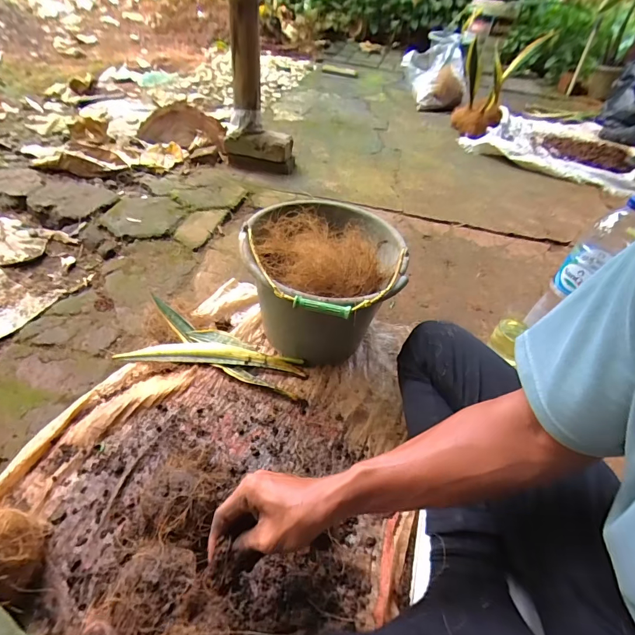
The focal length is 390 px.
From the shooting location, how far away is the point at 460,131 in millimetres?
1766

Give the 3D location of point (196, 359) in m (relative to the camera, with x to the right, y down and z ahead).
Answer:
(-0.209, 0.073, 0.664)

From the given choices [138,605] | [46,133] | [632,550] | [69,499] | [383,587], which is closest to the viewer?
[632,550]

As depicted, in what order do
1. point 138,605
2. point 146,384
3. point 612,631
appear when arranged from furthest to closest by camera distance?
point 146,384, point 138,605, point 612,631

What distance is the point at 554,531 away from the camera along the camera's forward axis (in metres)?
0.394

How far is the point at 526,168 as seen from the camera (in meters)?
1.648

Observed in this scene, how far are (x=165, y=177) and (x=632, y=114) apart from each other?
240.3 cm

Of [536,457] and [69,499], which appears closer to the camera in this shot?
[536,457]

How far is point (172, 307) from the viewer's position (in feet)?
2.396

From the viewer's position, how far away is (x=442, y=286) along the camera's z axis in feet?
3.043

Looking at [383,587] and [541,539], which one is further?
[383,587]

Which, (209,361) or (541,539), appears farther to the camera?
(209,361)

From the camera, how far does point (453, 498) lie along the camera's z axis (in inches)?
13.91

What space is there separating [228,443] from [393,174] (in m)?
1.179

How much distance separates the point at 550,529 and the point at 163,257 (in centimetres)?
87.5

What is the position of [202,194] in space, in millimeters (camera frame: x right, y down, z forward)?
(-330, -353, 1108)

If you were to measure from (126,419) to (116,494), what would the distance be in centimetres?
11.0

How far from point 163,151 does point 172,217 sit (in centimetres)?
49.5

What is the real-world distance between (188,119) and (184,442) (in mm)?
1276

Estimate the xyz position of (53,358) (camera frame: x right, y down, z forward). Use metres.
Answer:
(-0.450, 0.070, 0.658)

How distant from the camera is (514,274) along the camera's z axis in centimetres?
100.2

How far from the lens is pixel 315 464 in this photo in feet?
1.845

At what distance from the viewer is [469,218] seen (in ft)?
3.916
